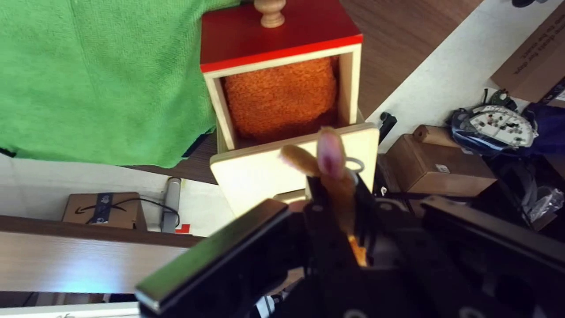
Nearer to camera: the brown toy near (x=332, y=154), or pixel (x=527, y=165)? brown toy near (x=332, y=154)
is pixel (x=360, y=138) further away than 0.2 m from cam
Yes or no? yes
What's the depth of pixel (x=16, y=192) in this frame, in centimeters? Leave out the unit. 160.1
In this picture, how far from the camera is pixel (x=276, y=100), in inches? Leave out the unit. 10.9
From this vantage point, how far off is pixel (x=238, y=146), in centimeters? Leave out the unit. 29.9
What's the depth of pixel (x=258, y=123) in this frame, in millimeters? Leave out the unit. 293
